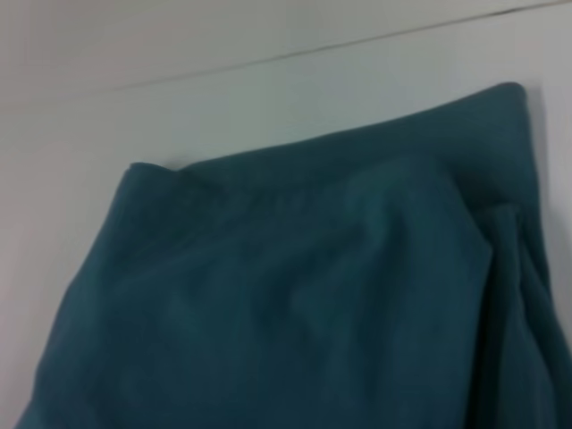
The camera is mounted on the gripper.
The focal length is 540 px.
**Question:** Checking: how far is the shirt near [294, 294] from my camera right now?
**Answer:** 248 millimeters

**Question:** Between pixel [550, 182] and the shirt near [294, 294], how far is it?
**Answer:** 128 millimeters

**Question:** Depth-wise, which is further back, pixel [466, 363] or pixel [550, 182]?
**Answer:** pixel [550, 182]

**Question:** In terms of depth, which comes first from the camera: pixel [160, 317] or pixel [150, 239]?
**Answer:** pixel [160, 317]

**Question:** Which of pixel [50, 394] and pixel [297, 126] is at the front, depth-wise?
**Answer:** pixel [50, 394]

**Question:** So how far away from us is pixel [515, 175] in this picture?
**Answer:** 259 millimeters

